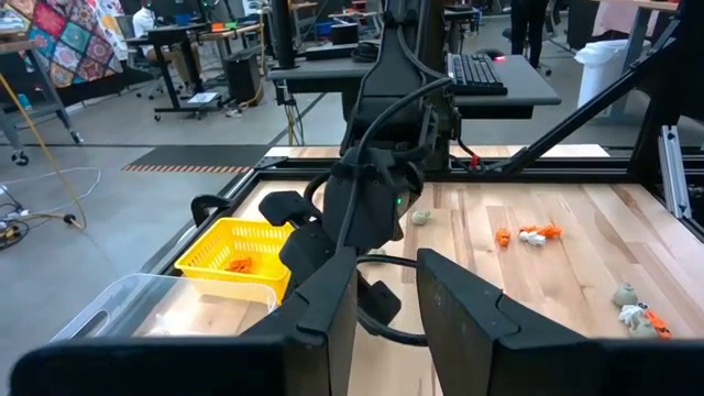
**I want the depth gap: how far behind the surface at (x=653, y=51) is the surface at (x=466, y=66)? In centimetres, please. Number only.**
58.3

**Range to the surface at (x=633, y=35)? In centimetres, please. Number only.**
267.1

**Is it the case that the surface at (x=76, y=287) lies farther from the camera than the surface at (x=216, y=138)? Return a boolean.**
false

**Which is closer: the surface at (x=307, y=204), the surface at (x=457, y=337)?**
surface at (x=457, y=337)

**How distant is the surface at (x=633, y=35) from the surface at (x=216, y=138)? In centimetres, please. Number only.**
369.3

